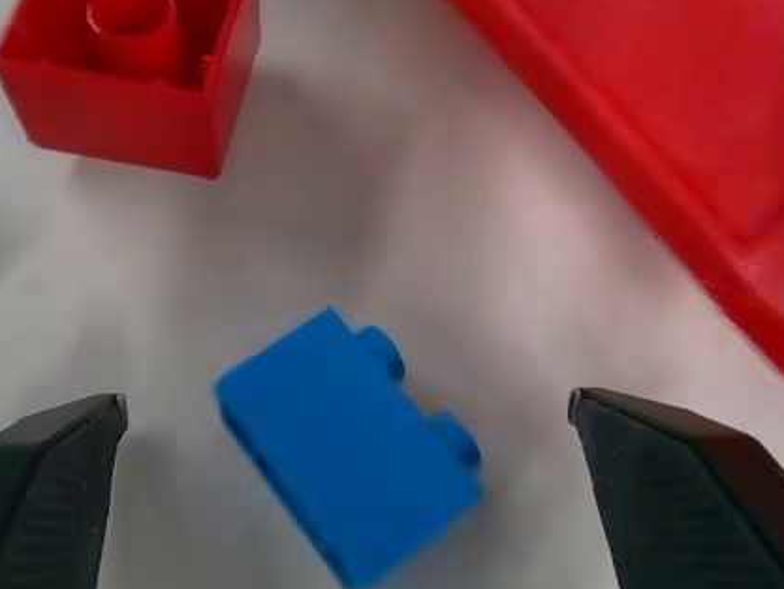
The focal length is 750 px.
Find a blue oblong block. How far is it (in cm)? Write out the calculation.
Location: (354, 446)
Endpoints: (280, 337), (429, 542)
Size in pixels = sqrt((429 - 280)**2 + (542 - 337)**2) = 253 px
Actual size ~ 3.2 cm
Depth = focal length * actual size / size in pixels = 750 * 3.2 / 253 = 9.5 cm
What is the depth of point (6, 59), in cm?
10.1
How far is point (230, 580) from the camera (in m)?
0.104
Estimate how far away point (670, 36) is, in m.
0.095
